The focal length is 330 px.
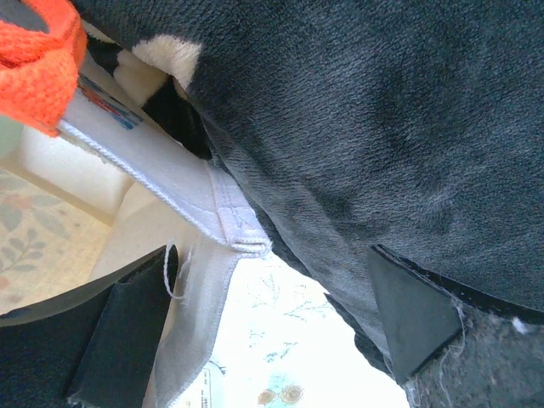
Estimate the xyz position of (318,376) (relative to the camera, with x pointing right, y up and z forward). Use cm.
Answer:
(5.8, -22.8, 44.7)

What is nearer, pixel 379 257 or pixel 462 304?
pixel 462 304

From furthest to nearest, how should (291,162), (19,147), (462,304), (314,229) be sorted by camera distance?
(19,147), (314,229), (291,162), (462,304)

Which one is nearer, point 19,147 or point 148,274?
point 148,274

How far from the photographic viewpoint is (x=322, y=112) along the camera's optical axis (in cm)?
12.9

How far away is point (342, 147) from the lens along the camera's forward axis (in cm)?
13.6

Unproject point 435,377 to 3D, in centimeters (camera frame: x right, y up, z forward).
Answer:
(4.0, -4.2, 8.2)

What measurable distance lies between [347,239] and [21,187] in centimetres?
26.6

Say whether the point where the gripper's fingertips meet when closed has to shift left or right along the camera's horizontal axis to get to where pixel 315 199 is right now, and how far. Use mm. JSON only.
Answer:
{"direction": "right", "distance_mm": 21}

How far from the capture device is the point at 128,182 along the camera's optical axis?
0.312m

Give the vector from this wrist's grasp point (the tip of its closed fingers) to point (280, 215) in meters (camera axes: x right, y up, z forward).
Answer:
(0.004, 0.014, 0.056)

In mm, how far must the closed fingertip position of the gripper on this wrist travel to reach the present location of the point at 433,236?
73

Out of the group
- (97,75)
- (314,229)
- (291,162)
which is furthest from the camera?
(97,75)

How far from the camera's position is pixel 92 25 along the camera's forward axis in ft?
0.557

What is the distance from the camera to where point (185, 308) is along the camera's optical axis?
130 mm

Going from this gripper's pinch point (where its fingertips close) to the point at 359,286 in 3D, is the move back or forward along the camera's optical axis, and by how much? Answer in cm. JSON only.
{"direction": "forward", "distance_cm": 7.0}

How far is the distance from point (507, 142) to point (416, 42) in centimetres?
5.0

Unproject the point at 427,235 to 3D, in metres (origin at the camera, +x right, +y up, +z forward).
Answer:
(0.070, -0.012, 0.152)

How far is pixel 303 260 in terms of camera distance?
0.255m

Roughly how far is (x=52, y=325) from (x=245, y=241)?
0.200 ft

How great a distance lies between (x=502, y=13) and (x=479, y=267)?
0.356 feet

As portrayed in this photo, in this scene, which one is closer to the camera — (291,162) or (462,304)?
(462,304)

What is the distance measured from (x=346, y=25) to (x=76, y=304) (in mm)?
113

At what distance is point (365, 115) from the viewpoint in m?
0.123

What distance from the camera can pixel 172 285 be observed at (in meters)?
0.144

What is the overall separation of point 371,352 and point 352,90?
1.147 ft

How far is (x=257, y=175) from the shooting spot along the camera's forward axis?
181 mm
